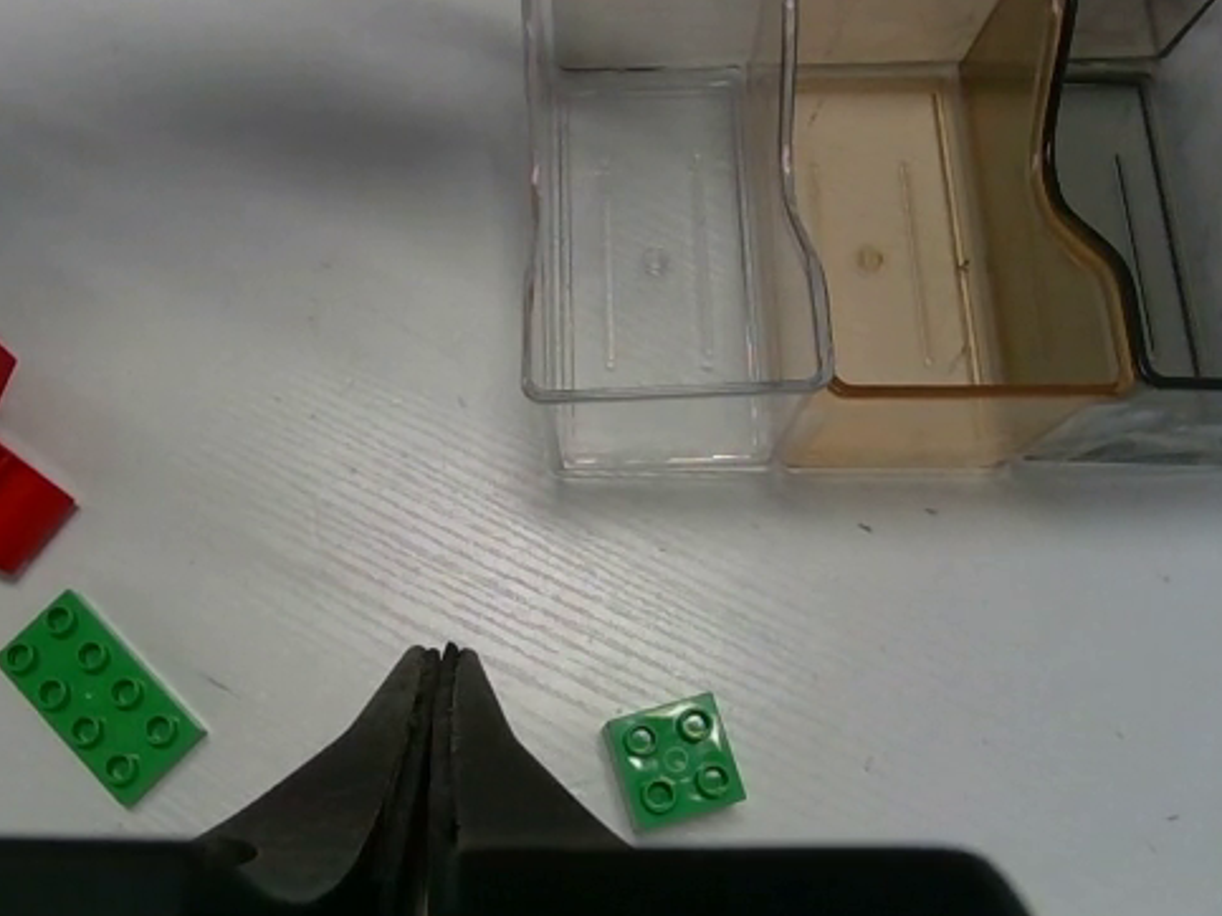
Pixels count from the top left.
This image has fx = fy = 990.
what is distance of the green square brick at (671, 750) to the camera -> 11.0 in.
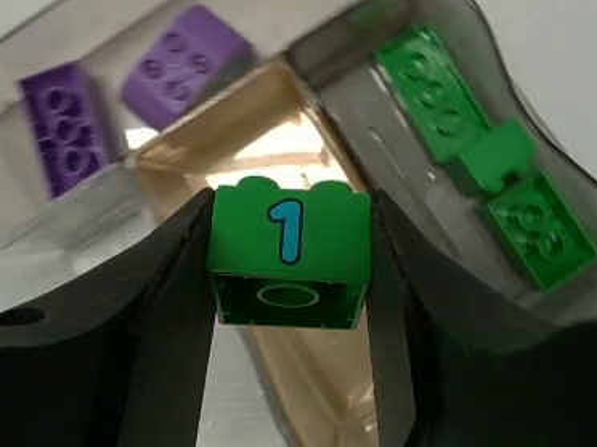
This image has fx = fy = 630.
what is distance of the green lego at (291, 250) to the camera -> 4.9 in.
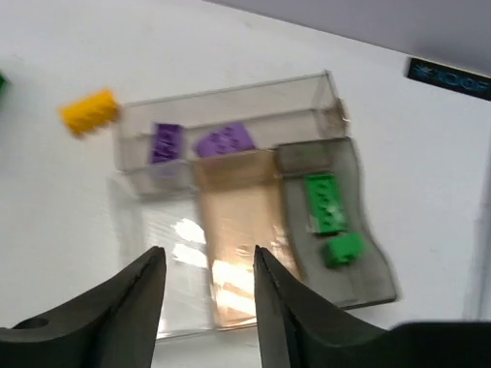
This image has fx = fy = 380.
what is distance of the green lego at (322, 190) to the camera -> 16.1 in.
